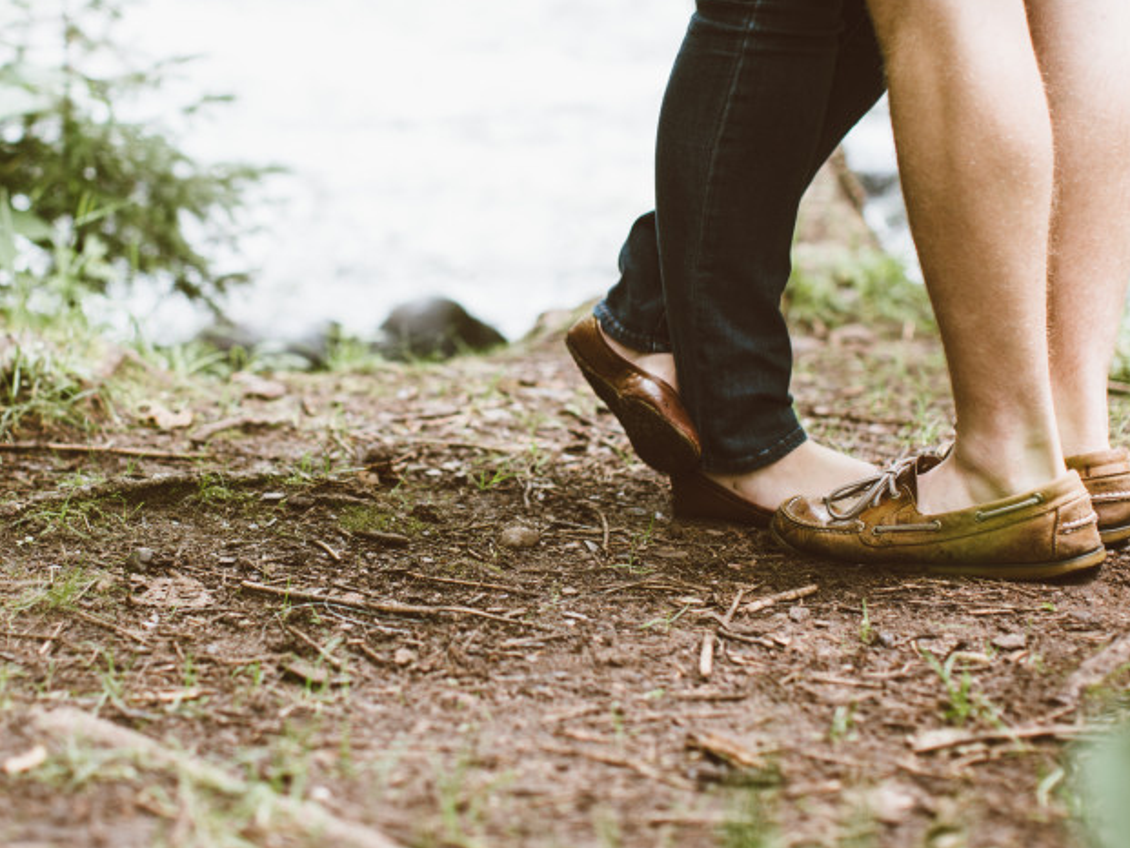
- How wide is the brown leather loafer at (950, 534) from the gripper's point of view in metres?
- The real-world width of the brown leather loafer at (950, 534) is close to 0.11 m.
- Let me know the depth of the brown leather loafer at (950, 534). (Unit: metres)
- Measured from the camera, the brown leather loafer at (950, 534) is 1.55 m away.
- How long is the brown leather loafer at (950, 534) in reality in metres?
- The length of the brown leather loafer at (950, 534) is about 0.30 m.
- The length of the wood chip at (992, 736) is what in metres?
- The estimate for the length of the wood chip at (992, 736) is 0.14 m.
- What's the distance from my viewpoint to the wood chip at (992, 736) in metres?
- The wood chip at (992, 736) appears at a camera distance of 1.28 m.
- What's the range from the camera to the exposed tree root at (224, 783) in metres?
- Relative to the camera, the exposed tree root at (224, 783) sits at a depth of 1.21 m.
